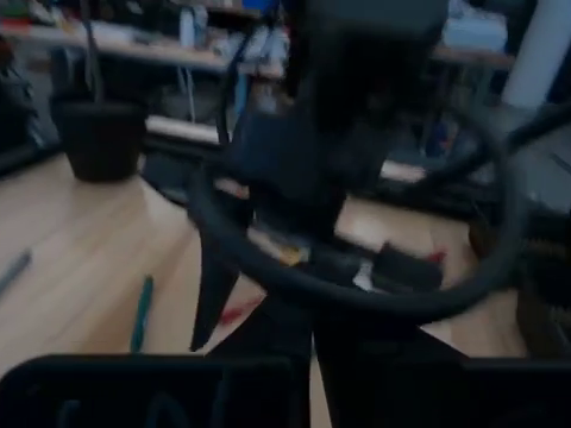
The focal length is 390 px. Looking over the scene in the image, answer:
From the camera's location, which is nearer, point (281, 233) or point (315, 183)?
point (315, 183)

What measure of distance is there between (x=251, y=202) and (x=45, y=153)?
45.1 cm

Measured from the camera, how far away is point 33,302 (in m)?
0.298

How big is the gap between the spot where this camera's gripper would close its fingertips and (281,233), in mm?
110

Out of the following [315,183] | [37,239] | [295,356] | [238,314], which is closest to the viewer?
[295,356]

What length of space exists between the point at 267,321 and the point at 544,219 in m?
0.544

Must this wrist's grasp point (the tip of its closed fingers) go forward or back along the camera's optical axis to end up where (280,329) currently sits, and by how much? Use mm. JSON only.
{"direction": "back", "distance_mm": 43}

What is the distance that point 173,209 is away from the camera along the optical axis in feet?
1.495

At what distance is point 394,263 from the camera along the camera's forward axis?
7.65 inches

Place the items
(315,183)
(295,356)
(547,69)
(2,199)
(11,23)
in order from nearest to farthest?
(295,356)
(315,183)
(2,199)
(11,23)
(547,69)

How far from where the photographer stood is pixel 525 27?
14.359ft

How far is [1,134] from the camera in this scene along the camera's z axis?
1.909 metres

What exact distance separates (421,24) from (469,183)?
47.4 centimetres

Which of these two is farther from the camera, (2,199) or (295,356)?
(2,199)

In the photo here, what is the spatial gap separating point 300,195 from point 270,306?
9.1 centimetres

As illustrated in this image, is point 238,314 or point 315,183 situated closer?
point 315,183

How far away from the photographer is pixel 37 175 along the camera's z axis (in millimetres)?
486

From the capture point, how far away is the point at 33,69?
329.3 cm

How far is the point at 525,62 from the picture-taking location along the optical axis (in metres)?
4.476

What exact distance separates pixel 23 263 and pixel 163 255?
0.119 metres

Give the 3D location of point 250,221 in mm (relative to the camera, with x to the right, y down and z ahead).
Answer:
(-20, 5, 224)

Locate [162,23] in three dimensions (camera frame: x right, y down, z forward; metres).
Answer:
(-0.792, -1.226, 2.464)

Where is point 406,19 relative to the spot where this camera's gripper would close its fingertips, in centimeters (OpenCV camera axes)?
(3.7, -9.5, 3.9)

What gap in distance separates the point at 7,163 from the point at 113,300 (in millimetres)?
290

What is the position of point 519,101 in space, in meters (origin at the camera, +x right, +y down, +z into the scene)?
(2.855, -1.372, 4.704)

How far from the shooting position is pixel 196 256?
384mm

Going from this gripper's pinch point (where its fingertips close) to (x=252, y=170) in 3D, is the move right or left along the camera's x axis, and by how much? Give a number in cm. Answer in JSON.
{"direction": "left", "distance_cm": 2.3}
